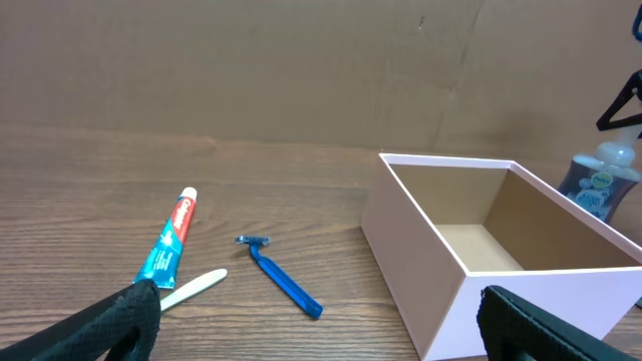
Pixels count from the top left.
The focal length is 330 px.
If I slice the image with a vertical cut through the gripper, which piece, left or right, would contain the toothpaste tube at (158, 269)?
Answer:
left
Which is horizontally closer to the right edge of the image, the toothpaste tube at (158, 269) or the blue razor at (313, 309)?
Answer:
the blue razor
